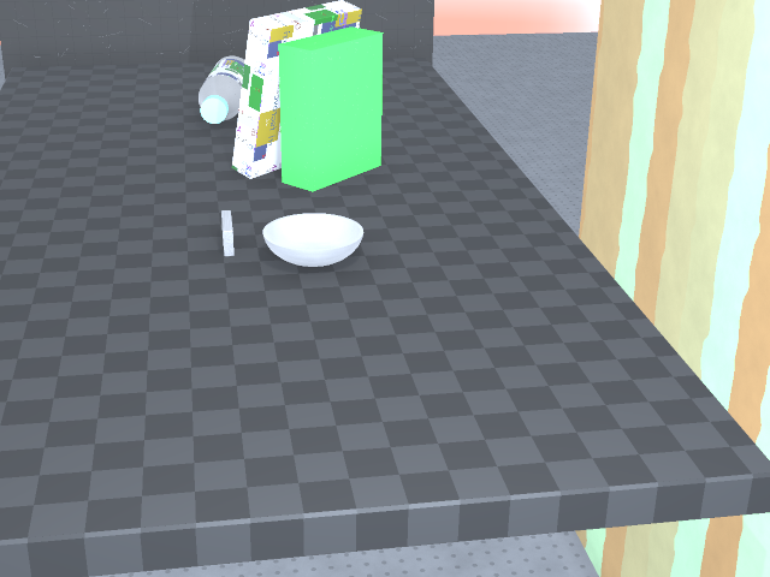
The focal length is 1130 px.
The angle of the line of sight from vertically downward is 65 deg.
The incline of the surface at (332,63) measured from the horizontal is 90 deg.
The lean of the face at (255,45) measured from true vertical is 0 deg.
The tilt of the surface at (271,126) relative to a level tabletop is 78 deg.
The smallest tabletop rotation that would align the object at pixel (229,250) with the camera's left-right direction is 81 deg.
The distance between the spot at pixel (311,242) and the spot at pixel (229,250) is 7 cm.
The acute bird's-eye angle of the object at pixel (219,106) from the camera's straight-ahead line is 1 deg.
